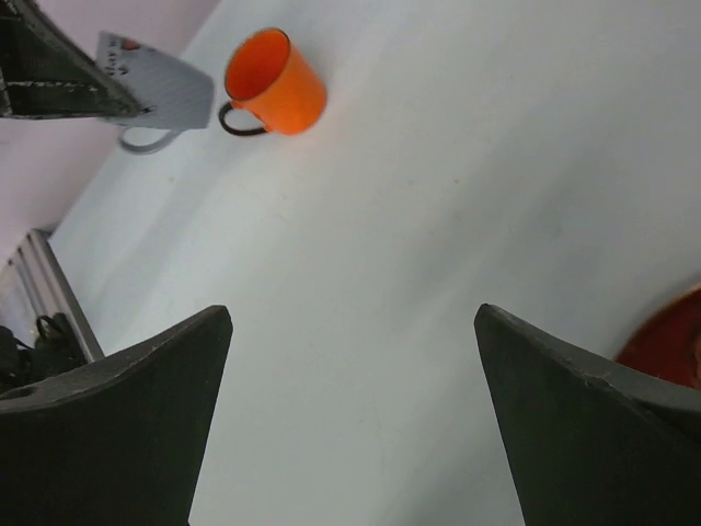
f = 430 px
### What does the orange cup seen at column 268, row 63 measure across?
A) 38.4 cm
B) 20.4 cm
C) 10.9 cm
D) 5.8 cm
C

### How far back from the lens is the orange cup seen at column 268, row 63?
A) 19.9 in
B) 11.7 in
A

